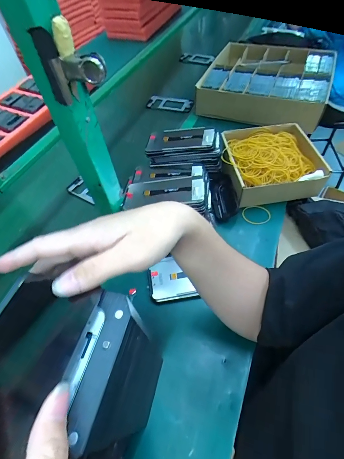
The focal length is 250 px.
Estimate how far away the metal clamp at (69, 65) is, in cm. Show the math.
Opposite edges: (39, 26), (70, 105)
True size ≈ 9.3 cm
Size in the image = √((70 - 39)² + (105 - 26)²) = 85 px
Distance = focal length · true size / size in the image = 250 · 9.3 / 85 = 27.4 cm
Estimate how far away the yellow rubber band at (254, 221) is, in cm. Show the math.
Opposite edges: (242, 217), (270, 214)
True size ≈ 6.4 cm
Size in the image = √((270 - 242)² + (217 - 214)²) = 28 px
Distance = focal length · true size / size in the image = 250 · 6.4 / 28 = 57.1 cm
